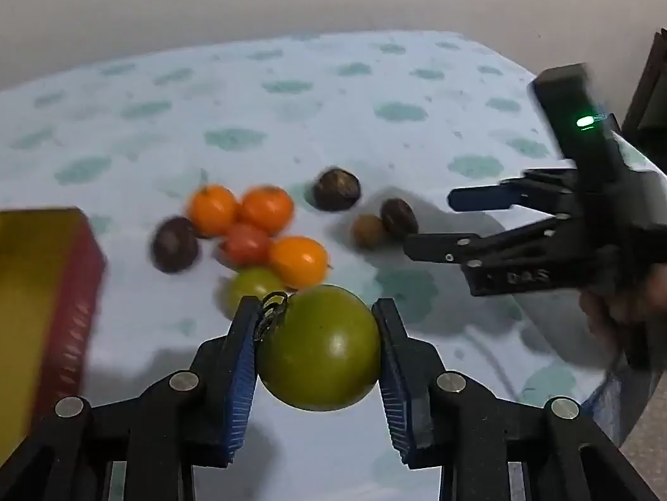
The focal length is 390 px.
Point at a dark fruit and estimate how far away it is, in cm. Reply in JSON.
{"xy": [175, 242], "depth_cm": 25.5}
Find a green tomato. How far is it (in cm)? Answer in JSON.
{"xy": [318, 362], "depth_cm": 9.4}
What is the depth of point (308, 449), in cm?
17.8
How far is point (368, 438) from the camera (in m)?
0.184
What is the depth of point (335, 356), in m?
0.094
